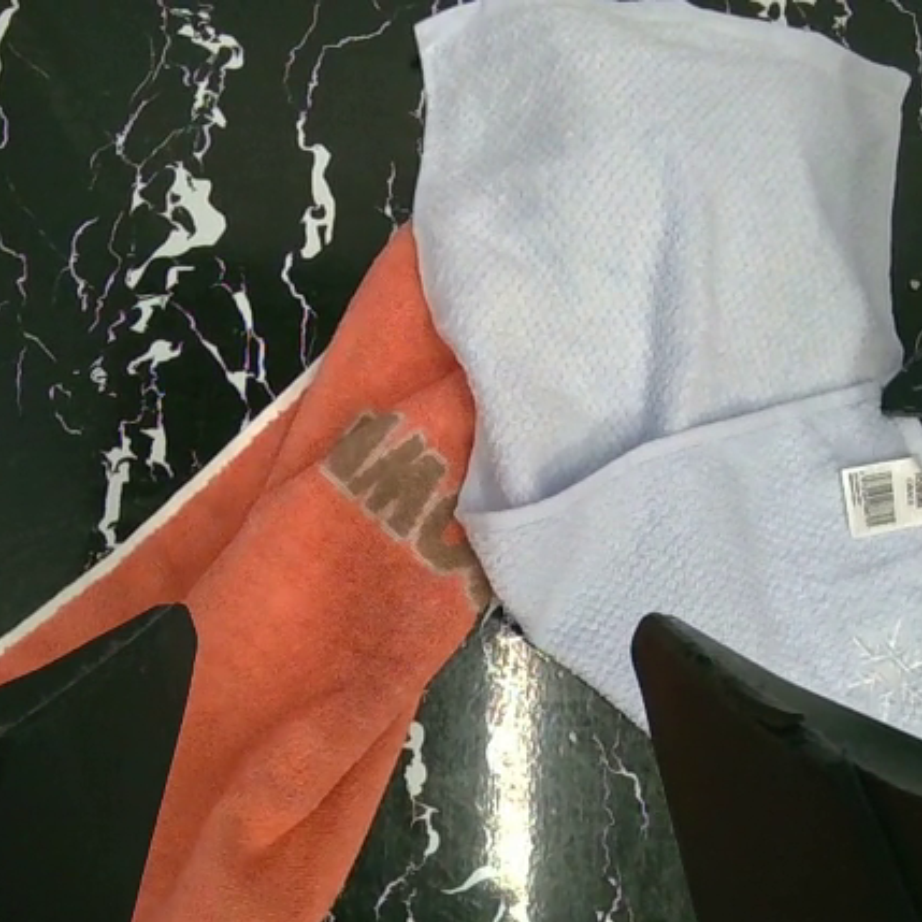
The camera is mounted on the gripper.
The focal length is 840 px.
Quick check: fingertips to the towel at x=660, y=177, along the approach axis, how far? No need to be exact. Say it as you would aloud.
Twenty-four centimetres.
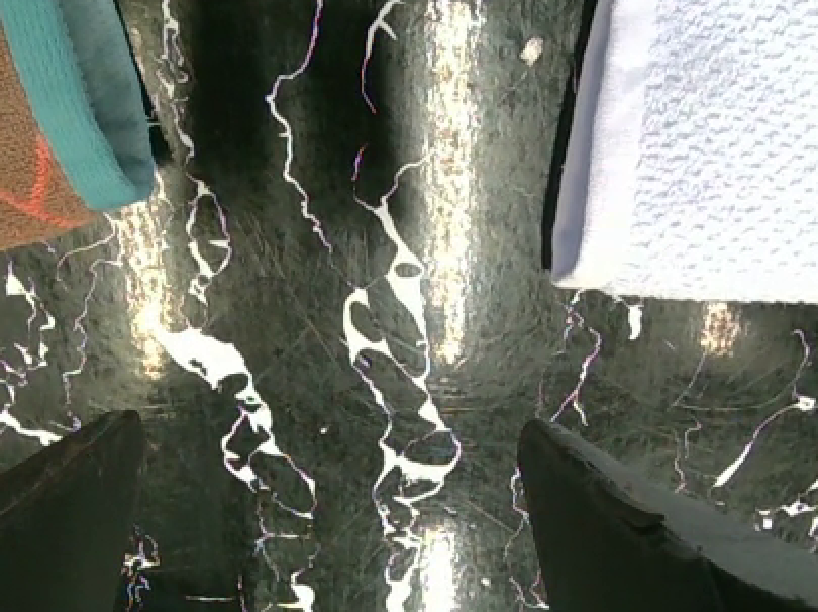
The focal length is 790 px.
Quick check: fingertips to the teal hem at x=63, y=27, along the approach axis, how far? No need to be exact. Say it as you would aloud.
Eight centimetres.
